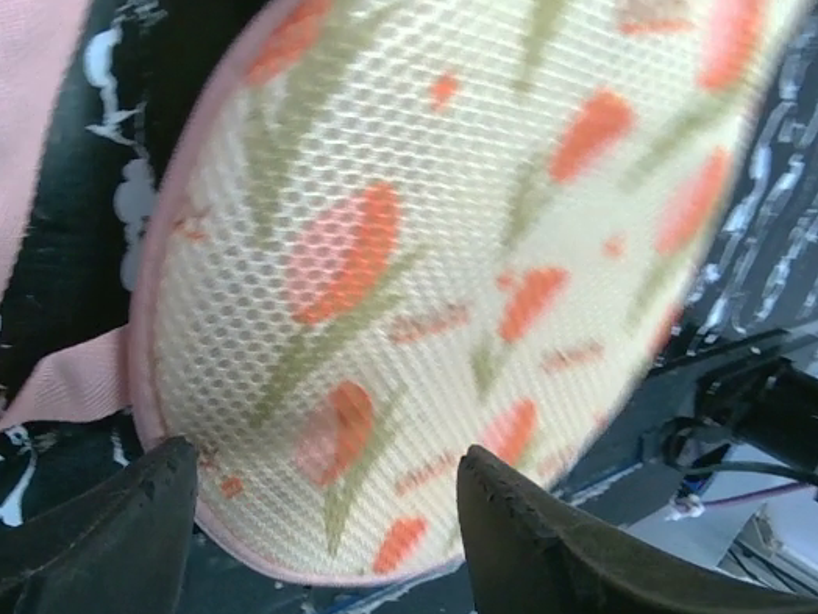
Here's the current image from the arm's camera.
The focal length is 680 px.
Q1. Quick one: lateral offset from the jaws to the bag near (450, 177)? Give it in cm. Number only. Use signs: + is right.
A1. +2.6

Q2. How far across, left or right, is the pink strap from the jaws? Give it in cm. Number only. Use signs: + is right.
A2. -4.9

Q3. What advance is still needed to bring the fingertips level with the bag near (450, 177)? Give it in cm. Number only.
A3. 3.5

Q4. From the tips of the fingers, how far forward along the approach axis is the pink strap? Give it in cm. Number only.
A4. 3.2

